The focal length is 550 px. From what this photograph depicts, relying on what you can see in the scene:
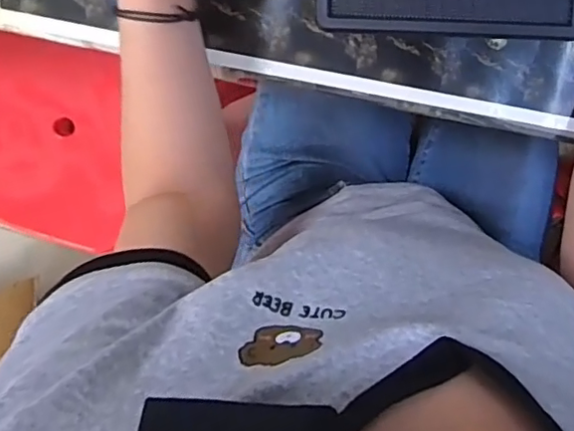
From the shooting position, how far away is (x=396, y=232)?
1.136 ft

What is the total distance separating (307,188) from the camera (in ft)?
2.022

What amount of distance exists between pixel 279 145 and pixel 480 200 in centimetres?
24.0

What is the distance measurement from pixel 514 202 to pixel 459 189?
68 millimetres

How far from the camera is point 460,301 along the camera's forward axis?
0.982 feet

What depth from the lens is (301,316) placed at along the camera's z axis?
28.9cm

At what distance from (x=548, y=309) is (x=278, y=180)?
1.220 ft

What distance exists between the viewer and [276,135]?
628mm

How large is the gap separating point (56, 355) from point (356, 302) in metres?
0.132

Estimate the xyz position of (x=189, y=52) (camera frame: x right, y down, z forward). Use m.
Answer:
(-0.066, -0.117, 0.404)

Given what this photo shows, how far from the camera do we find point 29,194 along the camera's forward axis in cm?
79.0

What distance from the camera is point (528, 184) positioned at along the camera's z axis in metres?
0.607

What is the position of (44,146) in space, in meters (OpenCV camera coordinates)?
(-0.292, -0.093, 0.774)

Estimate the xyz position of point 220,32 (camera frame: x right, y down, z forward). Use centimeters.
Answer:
(-5.2, -15.0, 45.7)

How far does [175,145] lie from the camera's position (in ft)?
1.373

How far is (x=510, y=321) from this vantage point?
293mm

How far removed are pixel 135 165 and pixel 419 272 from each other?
0.221 meters
